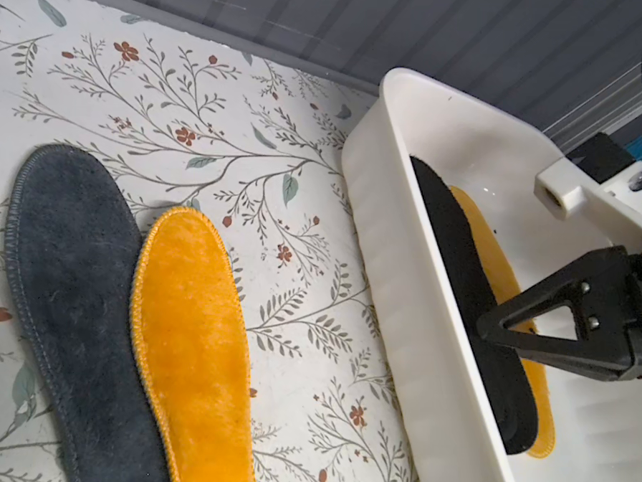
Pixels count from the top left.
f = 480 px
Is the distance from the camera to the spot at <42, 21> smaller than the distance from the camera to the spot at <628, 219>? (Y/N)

Y

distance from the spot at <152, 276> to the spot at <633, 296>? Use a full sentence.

The Euclidean distance from the spot at <152, 276> to the spot at <633, 296> measures 0.277 metres.

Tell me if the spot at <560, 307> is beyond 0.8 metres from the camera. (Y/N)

N

